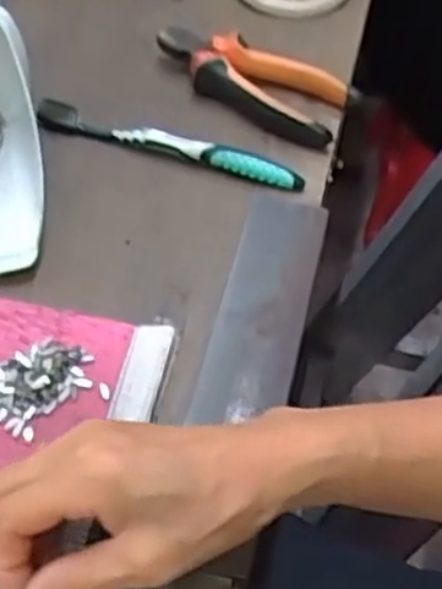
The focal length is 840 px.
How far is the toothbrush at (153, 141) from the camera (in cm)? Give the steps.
Opposite edges: (35, 111), (304, 181)
Real span parallel to the image plane ≈ 18.2 cm
Span in pixels = sqrt((304 - 35)^2 + (181 - 111)^2) = 278 px
Depth = focal length * real span / span in pixels = 840 * 18.2 / 278 = 55.0 cm
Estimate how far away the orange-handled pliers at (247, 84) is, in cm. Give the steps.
Opposite edges: (158, 34), (327, 148)
Real span parallel to the image plane ≈ 14.3 cm
Span in pixels = sqrt((327 - 158)^2 + (148 - 34)^2) = 204 px
Depth = focal length * real span / span in pixels = 840 * 14.3 / 204 = 58.9 cm
